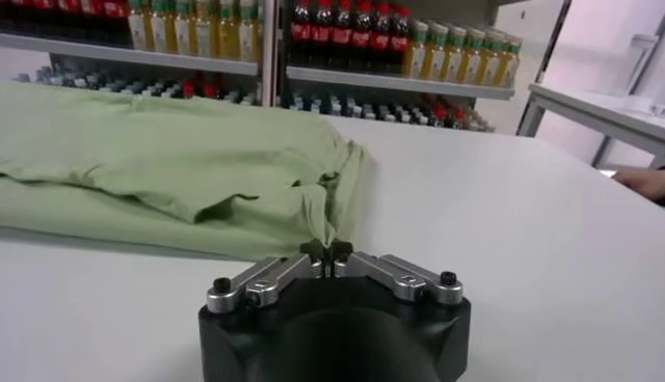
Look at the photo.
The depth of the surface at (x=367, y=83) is 4.1 feet.
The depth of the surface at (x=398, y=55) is 4.1 feet.
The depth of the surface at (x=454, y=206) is 1.0 feet.
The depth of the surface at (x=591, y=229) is 1.0 feet.
